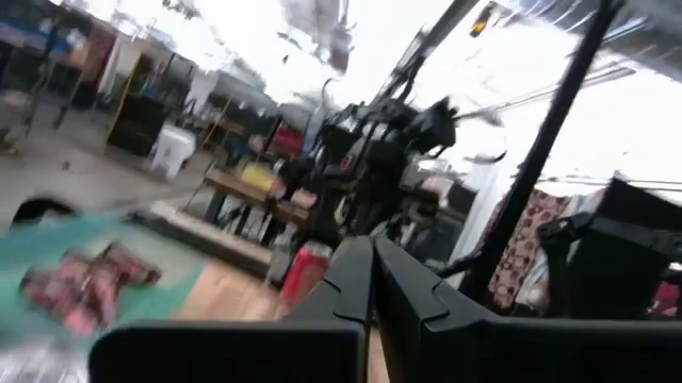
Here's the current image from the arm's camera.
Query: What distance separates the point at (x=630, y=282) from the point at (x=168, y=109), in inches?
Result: I'd say 224.0 in.
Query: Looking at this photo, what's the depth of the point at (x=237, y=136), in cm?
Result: 536.3 cm from the camera.
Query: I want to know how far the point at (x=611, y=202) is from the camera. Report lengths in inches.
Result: Around 82.4 in.
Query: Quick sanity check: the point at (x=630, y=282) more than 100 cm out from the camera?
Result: Yep.
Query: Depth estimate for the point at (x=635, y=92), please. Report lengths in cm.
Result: It's about 327.0 cm away.
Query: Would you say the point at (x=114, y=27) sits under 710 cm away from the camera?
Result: Yep.
